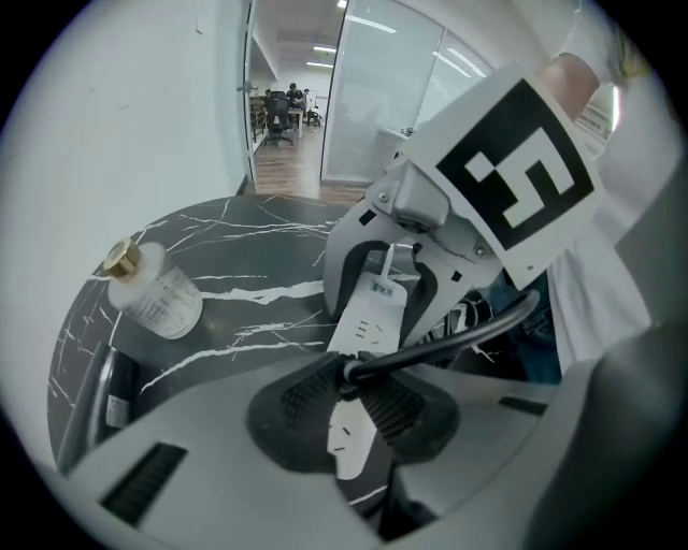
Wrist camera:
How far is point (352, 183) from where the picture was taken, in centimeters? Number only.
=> 199.7
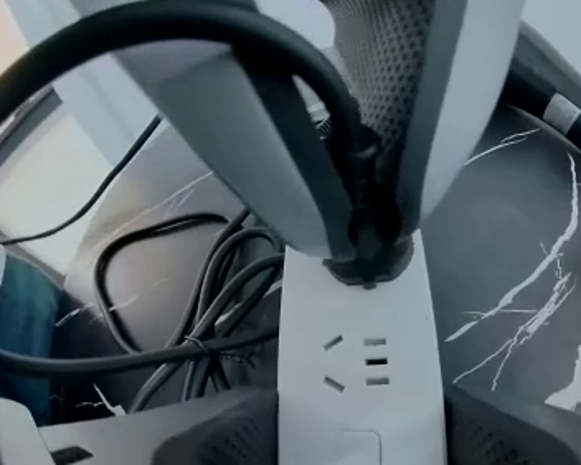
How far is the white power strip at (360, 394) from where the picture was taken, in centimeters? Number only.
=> 6.9
